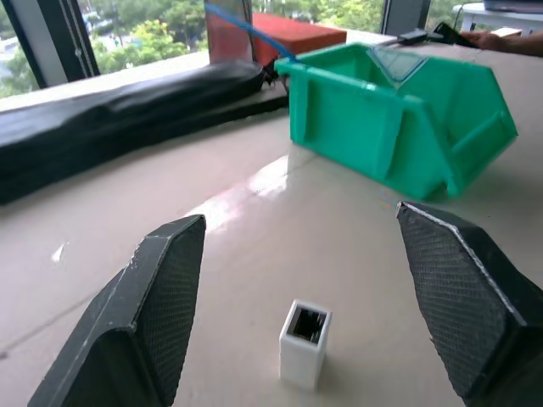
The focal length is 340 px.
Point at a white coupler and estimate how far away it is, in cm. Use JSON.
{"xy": [305, 342], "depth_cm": 13.6}
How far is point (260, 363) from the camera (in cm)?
15.9
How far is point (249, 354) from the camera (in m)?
0.162
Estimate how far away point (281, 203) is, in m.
0.267
